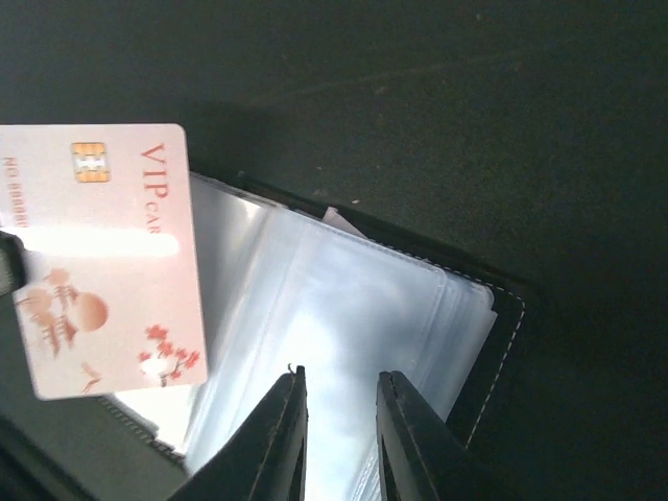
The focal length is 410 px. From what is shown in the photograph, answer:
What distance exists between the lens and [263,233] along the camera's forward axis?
5.19 inches

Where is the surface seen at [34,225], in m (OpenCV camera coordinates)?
(-0.084, -0.007, 0.114)

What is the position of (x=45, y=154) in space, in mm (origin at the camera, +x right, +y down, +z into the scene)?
(-78, -26, 110)

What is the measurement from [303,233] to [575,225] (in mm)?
74

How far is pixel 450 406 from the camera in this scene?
0.108 metres

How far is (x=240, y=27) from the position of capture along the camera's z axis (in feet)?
0.513

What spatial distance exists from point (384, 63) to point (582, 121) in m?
0.061

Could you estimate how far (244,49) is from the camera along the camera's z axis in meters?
0.155

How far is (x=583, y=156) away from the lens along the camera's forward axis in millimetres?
105

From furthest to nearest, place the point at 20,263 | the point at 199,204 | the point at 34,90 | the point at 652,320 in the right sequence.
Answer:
the point at 34,90 → the point at 199,204 → the point at 20,263 → the point at 652,320

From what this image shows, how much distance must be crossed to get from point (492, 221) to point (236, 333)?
8.5cm

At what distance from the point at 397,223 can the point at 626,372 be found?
69 millimetres

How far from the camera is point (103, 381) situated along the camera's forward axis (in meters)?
0.127

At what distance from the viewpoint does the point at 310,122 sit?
0.139 meters

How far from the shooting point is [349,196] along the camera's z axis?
131 mm

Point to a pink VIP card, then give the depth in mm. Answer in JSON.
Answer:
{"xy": [105, 262], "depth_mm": 118}

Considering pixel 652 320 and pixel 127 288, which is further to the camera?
pixel 127 288

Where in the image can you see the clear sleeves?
[334, 303]
